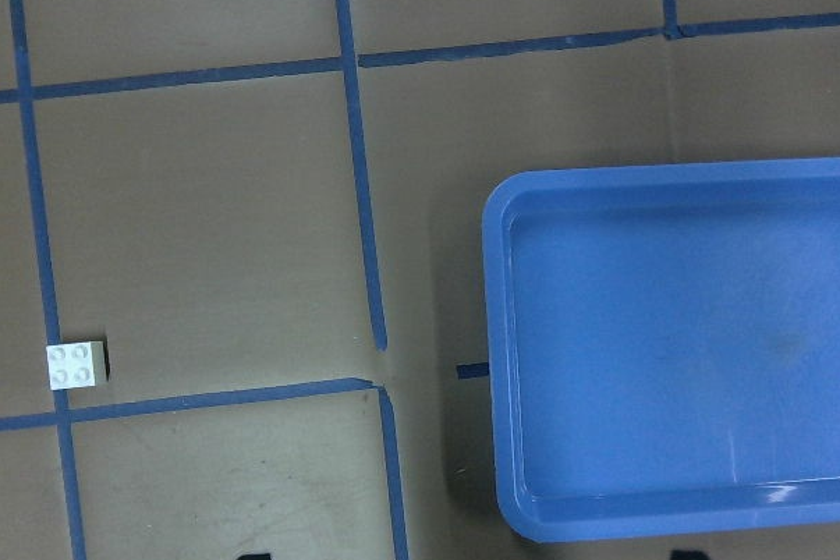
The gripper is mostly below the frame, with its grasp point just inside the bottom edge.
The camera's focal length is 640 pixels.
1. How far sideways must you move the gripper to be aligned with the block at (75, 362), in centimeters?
Left 27.2 cm.
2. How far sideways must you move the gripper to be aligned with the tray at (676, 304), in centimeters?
Right 18.0 cm.
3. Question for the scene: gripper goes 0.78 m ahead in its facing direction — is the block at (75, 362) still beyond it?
No.
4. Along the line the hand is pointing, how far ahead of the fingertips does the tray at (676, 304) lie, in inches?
Approx. 13.3 in.
